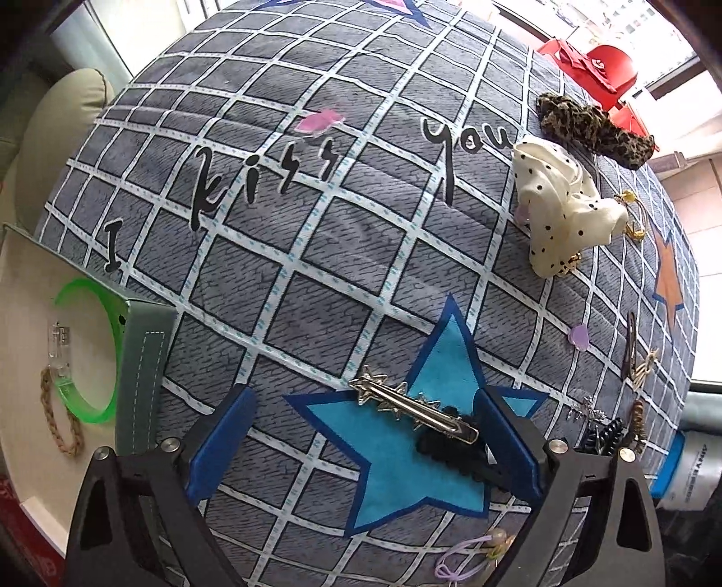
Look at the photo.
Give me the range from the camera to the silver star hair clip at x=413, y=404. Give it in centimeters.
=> 11.8 cm
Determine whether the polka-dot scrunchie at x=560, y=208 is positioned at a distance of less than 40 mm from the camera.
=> No
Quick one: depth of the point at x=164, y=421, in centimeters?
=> 10.5 cm
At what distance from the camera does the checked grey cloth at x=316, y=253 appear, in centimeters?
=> 12.0 cm
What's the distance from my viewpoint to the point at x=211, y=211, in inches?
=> 4.5 in
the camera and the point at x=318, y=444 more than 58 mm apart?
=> Yes
